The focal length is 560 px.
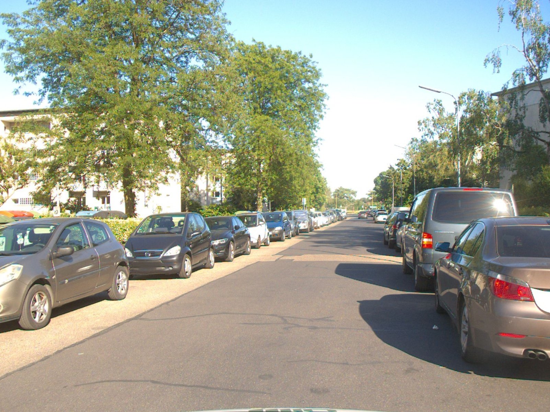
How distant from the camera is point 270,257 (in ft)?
62.2

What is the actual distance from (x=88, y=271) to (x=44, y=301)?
1.13 metres

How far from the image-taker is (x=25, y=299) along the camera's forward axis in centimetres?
735

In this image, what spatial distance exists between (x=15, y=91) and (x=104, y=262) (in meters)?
19.7

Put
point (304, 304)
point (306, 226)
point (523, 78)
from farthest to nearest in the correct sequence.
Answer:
point (306, 226)
point (523, 78)
point (304, 304)

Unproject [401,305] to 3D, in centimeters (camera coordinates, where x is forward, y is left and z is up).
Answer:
(916, -208, -156)

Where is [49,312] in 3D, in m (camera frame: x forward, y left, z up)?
(7.76, 3.18, -1.43)

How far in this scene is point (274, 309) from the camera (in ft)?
28.5

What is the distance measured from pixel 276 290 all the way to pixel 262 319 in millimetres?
2744

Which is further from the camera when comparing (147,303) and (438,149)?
(438,149)

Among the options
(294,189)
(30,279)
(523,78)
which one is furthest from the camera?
(294,189)

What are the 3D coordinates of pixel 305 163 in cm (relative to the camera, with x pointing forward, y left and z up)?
(6734, -371, 488)

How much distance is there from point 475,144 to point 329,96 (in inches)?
1549

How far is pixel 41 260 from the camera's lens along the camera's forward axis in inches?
307

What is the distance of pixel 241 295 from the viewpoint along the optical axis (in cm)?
1024

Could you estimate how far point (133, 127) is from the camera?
2628 cm

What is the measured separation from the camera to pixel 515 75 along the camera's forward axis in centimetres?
3323

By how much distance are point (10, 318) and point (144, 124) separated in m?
20.2

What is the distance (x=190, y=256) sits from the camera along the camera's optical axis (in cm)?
1348

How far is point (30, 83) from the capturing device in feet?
87.5

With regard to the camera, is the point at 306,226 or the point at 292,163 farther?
the point at 292,163

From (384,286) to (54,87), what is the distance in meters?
23.2

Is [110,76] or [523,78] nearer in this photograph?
[110,76]
